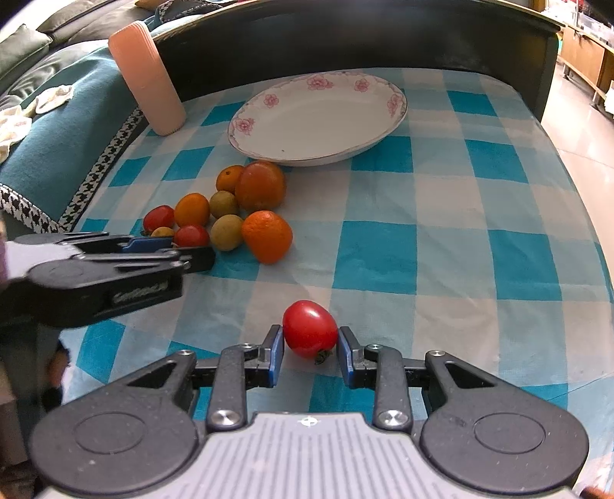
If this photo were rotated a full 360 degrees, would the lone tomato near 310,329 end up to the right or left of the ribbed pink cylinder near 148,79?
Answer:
Right
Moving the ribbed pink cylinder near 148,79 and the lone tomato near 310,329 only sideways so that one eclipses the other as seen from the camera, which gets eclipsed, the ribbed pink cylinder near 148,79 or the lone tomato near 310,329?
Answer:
The ribbed pink cylinder
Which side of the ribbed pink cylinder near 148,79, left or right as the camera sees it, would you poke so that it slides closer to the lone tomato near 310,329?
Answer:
Left
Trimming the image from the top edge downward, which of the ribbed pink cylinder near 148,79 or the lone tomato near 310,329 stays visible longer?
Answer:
The lone tomato
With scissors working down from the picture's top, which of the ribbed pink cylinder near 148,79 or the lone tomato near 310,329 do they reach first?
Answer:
The ribbed pink cylinder
